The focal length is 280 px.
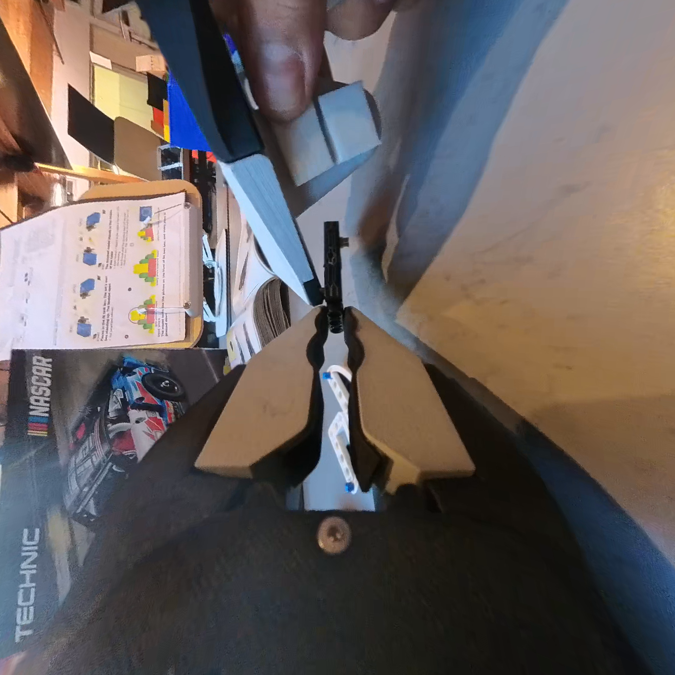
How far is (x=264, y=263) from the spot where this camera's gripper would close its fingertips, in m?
0.146

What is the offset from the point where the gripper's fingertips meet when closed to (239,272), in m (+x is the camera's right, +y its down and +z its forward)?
(-0.147, -0.083, 0.271)

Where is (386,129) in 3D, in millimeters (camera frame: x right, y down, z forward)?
(26, -109, 148)

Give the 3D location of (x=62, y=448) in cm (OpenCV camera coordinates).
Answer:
(-33.6, 13.5, 34.6)

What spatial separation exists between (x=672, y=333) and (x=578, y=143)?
2.16 inches

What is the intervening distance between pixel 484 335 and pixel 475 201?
49 mm

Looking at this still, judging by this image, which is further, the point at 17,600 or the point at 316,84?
the point at 17,600

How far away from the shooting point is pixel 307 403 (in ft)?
0.263

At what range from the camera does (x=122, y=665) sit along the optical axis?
0.037 m

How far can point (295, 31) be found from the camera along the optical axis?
7.9 cm

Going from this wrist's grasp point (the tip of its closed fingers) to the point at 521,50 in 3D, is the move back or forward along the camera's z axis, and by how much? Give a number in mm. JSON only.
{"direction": "back", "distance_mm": 62}

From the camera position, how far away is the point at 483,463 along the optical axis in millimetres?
65

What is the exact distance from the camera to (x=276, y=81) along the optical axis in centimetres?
8.5

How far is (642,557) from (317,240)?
216 mm

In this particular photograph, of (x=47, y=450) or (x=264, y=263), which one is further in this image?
(x=47, y=450)

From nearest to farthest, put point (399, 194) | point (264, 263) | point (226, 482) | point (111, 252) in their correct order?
point (226, 482) → point (399, 194) → point (264, 263) → point (111, 252)

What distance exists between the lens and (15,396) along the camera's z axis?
0.328 metres

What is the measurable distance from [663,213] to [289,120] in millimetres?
104

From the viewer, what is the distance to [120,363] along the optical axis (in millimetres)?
382

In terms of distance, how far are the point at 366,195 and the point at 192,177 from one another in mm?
2140

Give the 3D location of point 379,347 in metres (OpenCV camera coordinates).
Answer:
(0.015, 0.004, 0.103)

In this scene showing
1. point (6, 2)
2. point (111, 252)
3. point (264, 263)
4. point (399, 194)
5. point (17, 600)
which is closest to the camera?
point (399, 194)

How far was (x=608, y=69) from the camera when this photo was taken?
7.2 centimetres

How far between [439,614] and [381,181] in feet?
0.543

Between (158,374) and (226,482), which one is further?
(158,374)

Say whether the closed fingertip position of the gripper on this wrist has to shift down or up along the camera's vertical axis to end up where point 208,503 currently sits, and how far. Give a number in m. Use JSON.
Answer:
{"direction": "down", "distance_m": 0.049}

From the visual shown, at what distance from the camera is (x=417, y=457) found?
6.7cm
